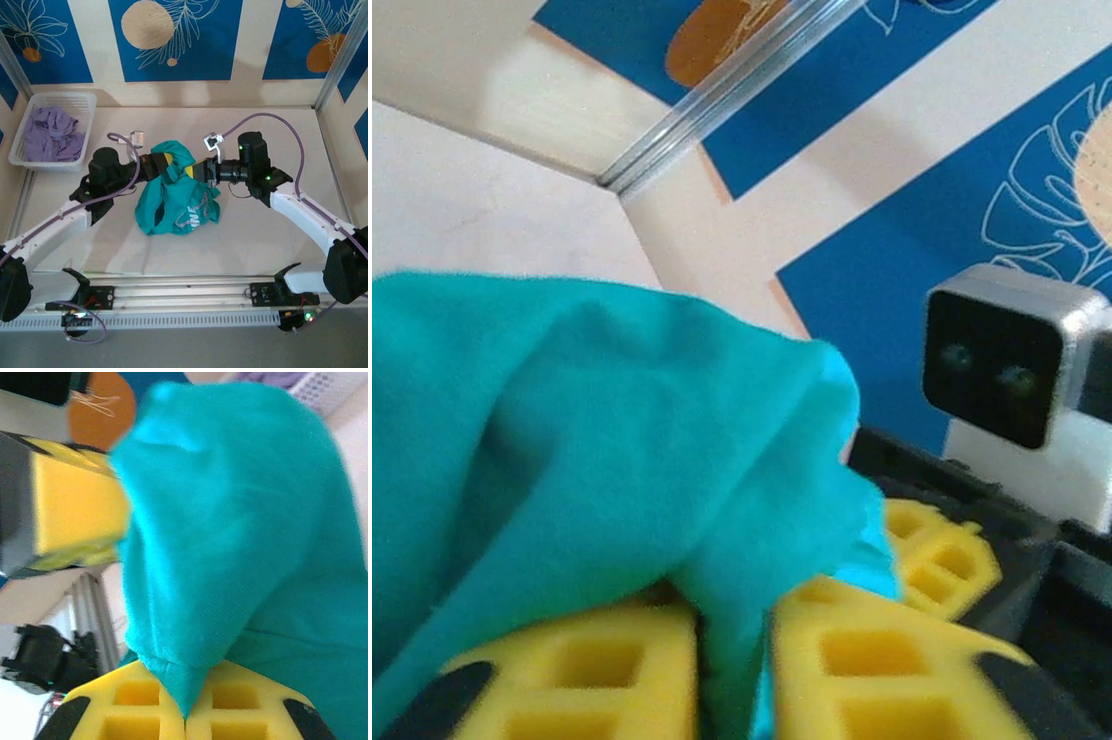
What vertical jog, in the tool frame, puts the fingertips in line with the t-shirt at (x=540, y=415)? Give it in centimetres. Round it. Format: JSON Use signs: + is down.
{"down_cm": -4}
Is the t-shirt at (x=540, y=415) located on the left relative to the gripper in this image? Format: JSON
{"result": true}
